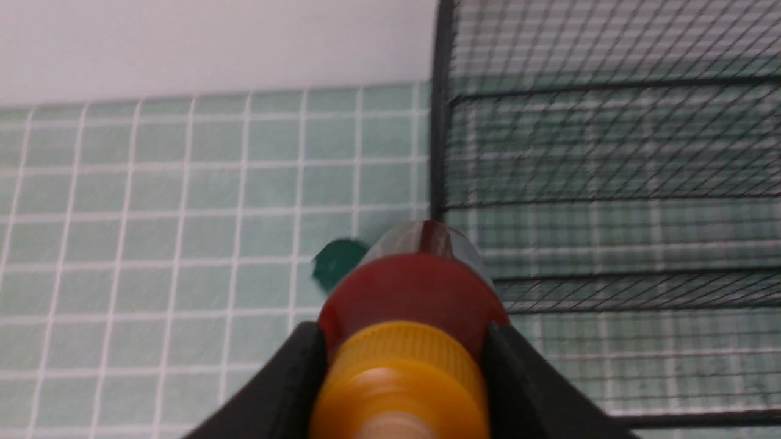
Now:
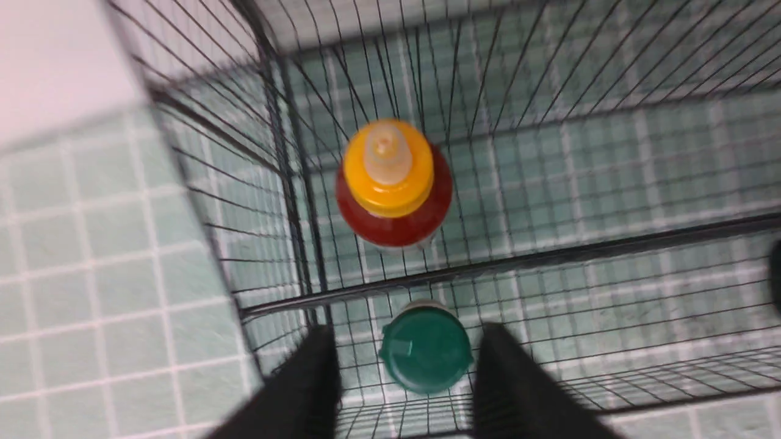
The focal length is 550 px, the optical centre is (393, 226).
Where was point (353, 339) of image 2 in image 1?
hidden
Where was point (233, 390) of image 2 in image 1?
hidden
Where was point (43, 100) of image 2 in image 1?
[241, 60]
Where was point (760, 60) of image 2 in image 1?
out of view
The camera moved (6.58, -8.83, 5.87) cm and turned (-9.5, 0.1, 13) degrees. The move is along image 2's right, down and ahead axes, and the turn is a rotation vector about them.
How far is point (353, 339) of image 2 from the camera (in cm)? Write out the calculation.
Match in image 1: hidden, so can't triangulate
Depth: about 37.6 cm
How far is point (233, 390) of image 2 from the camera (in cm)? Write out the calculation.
Match in image 1: hidden, so can't triangulate
Depth: about 38.2 cm
